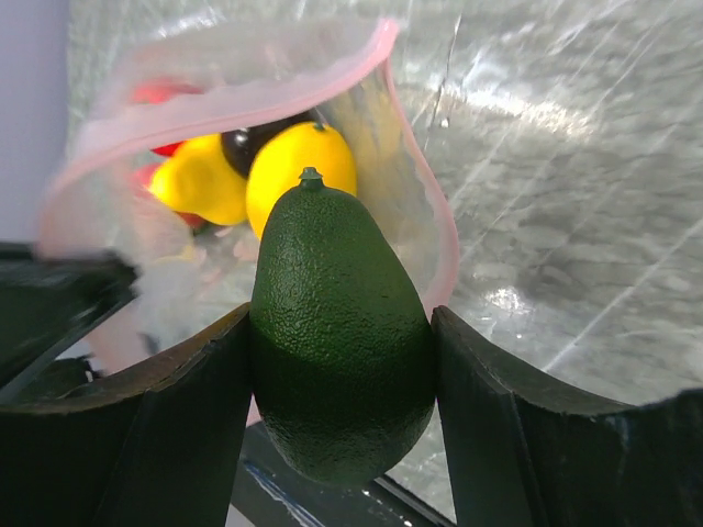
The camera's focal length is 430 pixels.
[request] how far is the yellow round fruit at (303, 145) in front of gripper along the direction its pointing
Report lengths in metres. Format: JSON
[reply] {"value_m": 0.123}
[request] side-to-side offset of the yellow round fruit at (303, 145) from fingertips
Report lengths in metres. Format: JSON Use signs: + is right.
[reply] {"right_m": -0.027}
